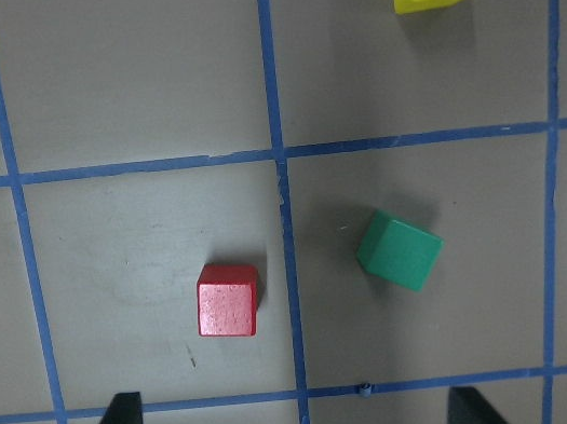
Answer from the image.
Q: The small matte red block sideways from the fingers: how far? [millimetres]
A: Left 36 mm
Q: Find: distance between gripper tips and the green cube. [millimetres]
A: 273 mm
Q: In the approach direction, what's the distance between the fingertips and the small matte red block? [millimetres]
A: 256 mm
